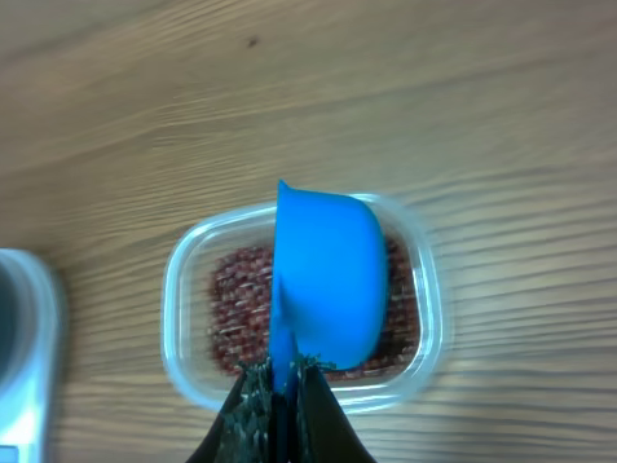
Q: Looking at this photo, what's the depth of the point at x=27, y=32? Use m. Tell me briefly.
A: Maybe 0.461 metres.
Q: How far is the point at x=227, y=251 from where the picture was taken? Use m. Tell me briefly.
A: 0.279 metres or so.
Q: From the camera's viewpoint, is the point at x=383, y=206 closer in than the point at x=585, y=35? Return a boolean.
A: true
